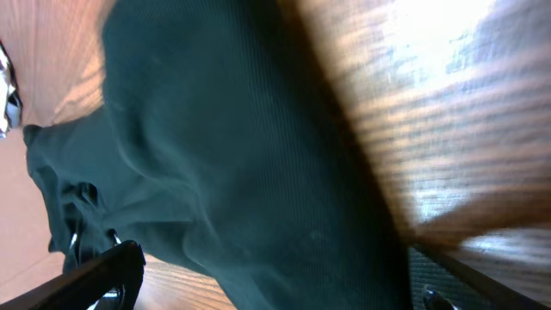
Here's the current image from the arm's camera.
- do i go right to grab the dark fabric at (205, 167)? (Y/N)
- N
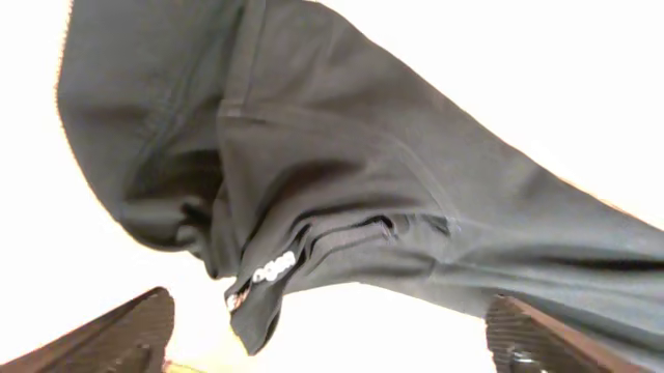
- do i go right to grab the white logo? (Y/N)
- N
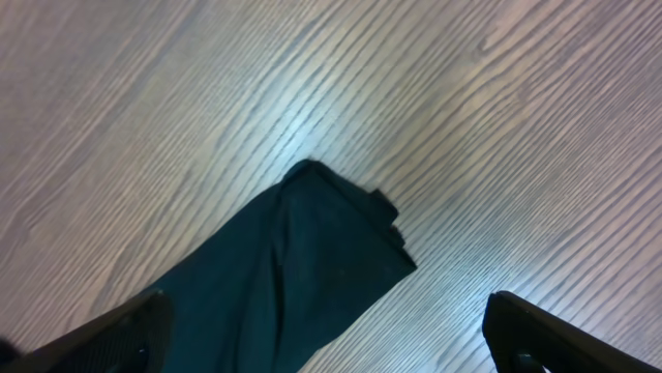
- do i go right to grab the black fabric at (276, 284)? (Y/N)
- N
